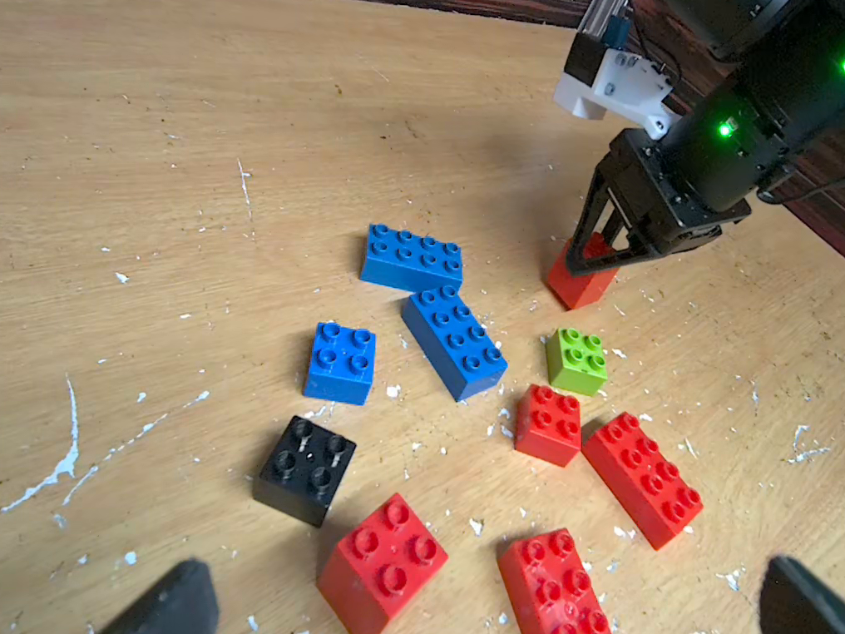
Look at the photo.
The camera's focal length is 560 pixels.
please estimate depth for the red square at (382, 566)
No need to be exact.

204 millimetres.

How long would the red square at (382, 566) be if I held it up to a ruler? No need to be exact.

47 millimetres.

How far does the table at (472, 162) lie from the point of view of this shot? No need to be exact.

494 millimetres.

